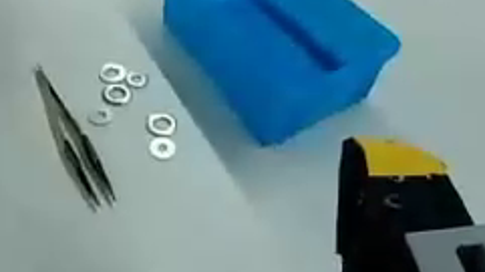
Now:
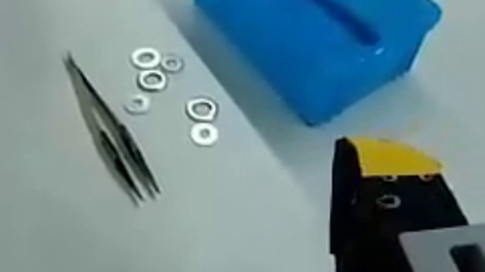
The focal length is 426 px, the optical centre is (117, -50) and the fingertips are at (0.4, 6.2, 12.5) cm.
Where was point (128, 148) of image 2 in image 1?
[89, 157]
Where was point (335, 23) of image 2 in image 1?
[299, 48]
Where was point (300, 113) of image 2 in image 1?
[256, 134]
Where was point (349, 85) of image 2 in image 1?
[306, 109]
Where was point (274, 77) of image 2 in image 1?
[234, 98]
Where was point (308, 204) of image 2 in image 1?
[261, 220]
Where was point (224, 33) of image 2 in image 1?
[189, 53]
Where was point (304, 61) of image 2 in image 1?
[265, 84]
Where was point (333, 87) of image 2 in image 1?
[290, 110]
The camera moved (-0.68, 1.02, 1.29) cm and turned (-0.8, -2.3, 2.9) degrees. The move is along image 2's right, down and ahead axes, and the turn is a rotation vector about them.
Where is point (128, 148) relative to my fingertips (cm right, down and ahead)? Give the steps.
Match in image 1: (89, 157)
Lens distortion: too large to triangulate
Depth: about 22.1 cm
Right of the camera: about 0.6 cm
Down from the camera: about 11.1 cm
Offset = (right, down, depth) - fingertips = (0.6, 11.1, 22.1) - (0.4, 6.2, 12.5) = (0.2, 4.9, 9.6) cm
Would the fingertips close on that exact spot? no
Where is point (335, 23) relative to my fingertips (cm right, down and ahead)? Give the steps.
Match in image 1: (299, 48)
Lens distortion: too large to triangulate
Depth: about 30.7 cm
Right of the camera: about 17.4 cm
Down from the camera: about 5.9 cm
Offset = (right, down, depth) - fingertips = (17.4, 5.9, 30.7) - (0.4, 6.2, 12.5) = (17.0, -0.3, 18.2) cm
Would the fingertips close on that exact spot? no
